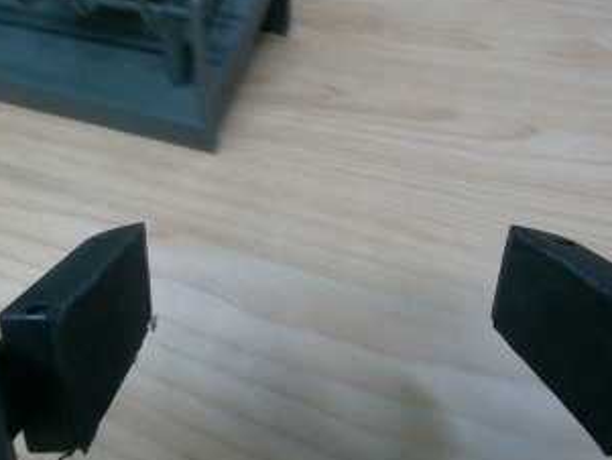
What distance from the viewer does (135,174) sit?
16.5 centimetres

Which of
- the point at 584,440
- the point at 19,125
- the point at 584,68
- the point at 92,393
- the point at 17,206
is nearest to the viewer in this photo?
the point at 92,393

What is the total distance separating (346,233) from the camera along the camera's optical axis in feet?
0.50

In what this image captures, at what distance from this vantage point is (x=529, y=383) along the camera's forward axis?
12.4cm

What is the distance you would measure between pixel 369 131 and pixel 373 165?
0.064 feet

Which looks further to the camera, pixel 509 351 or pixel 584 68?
pixel 584 68

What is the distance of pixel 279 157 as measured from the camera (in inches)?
6.80

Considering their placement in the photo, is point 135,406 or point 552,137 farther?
point 552,137

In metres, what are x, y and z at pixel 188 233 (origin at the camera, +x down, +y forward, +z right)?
(0.001, 0.150, -0.041)

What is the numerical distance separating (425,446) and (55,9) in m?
0.22

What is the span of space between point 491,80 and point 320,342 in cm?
15.0

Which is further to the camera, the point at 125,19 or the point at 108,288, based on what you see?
the point at 125,19

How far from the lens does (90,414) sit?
68mm

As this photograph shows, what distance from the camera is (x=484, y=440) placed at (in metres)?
0.11

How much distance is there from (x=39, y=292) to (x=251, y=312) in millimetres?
74

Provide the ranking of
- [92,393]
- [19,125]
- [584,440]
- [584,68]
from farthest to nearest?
1. [584,68]
2. [19,125]
3. [584,440]
4. [92,393]

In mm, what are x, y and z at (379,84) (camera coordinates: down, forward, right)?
(-66, 202, 33)

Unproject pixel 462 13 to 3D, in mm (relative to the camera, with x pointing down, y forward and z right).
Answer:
(-116, 242, 84)

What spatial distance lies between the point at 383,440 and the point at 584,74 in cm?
19.2

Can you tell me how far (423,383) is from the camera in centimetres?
12.2

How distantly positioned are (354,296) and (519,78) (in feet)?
0.46

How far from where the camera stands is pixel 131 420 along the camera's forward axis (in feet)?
0.37

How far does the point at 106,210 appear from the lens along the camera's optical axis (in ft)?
0.51
